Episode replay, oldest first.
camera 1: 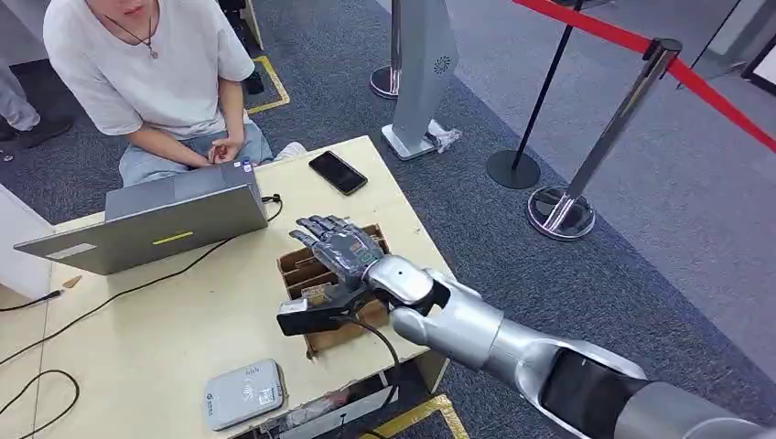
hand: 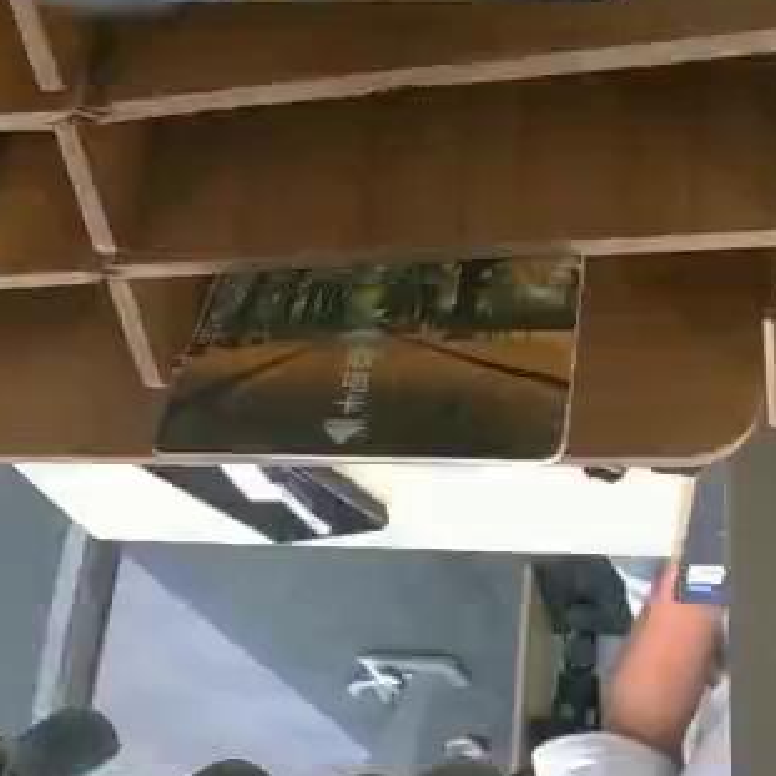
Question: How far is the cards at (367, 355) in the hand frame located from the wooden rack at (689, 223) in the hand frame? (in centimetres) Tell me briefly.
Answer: The distance is about 4.5 cm.

